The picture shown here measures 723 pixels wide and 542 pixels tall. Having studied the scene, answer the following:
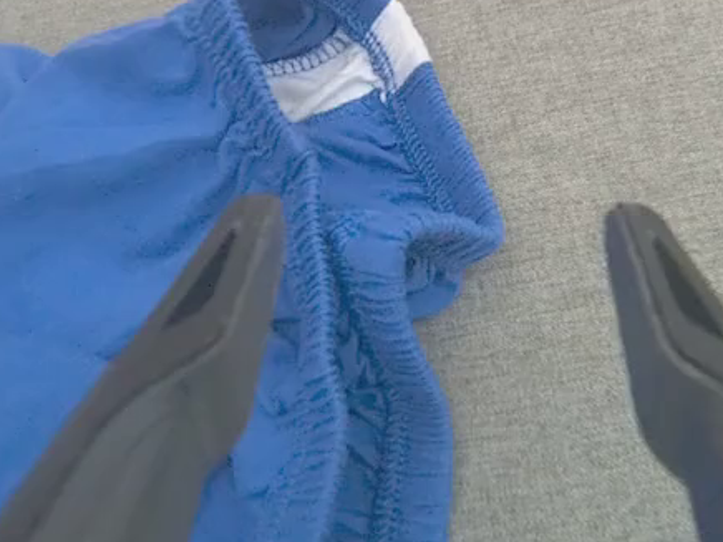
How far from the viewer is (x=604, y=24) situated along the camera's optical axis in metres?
0.218

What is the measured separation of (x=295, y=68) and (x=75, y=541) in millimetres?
167

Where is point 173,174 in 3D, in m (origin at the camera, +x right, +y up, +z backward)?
(-0.044, 0.023, -0.195)

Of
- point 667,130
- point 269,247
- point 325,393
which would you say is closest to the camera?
point 269,247

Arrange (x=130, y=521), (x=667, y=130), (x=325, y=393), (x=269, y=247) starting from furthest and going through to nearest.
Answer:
(x=667, y=130) > (x=325, y=393) > (x=269, y=247) > (x=130, y=521)

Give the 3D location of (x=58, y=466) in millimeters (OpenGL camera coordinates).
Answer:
(-25, -16, -74)

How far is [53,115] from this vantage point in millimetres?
202

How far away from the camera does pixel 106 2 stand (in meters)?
0.284

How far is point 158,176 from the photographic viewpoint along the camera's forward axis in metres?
0.196

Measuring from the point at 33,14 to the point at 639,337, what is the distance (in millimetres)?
270

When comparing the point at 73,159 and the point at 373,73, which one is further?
the point at 373,73

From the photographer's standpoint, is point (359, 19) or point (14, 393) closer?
point (14, 393)

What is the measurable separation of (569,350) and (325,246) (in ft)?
0.201

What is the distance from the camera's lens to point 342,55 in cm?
21.7

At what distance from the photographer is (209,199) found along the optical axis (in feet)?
0.631

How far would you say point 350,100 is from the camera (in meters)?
0.215

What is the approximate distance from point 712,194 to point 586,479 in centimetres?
7.2

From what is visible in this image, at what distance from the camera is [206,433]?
85 mm

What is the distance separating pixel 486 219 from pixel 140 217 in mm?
82

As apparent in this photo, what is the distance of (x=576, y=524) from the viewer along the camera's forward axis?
17.3cm

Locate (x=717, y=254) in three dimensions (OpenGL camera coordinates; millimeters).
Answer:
(81, 4, -184)

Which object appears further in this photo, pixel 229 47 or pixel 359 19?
pixel 359 19

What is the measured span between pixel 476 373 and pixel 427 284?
23 millimetres
